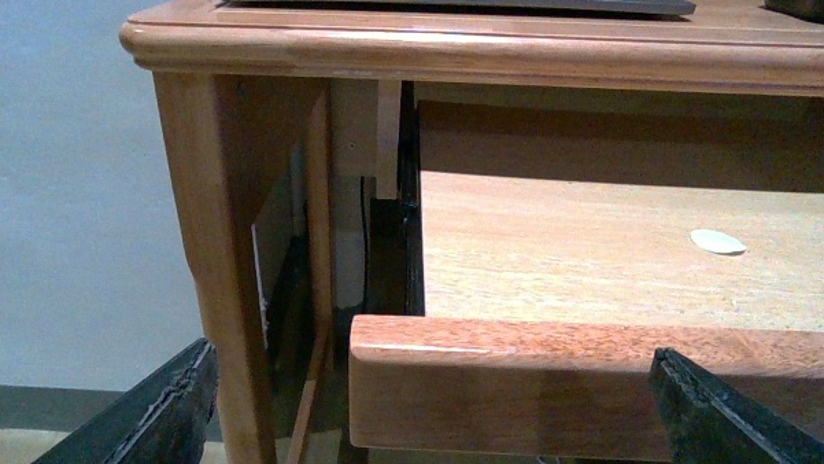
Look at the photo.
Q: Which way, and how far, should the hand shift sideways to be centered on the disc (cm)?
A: right: 16.1
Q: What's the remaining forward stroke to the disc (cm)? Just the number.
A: 16.4
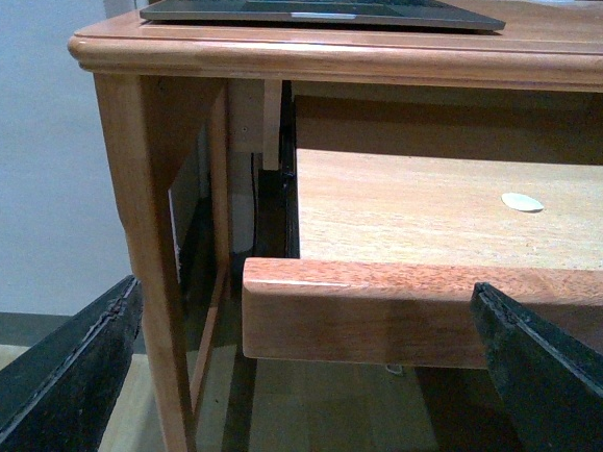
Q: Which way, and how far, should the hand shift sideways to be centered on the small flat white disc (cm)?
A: right: 16.0
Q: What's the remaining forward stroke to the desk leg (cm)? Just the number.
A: 25.9
